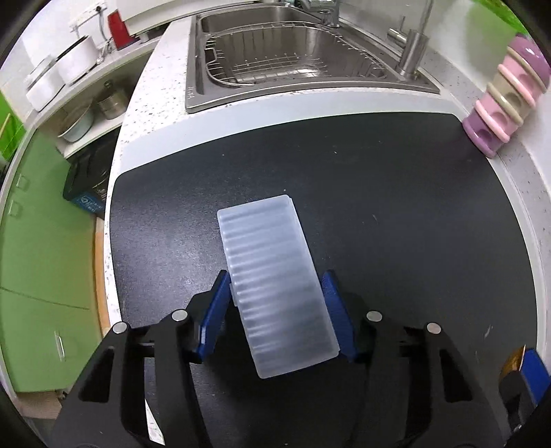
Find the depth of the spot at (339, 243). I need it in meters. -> 0.14 meters
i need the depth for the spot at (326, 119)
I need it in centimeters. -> 18 centimeters
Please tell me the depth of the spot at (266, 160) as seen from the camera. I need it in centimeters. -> 16 centimeters
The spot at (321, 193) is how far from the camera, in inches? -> 6 inches
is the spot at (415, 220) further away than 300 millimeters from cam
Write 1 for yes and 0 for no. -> 0
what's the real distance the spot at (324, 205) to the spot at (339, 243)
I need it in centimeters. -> 3 centimeters
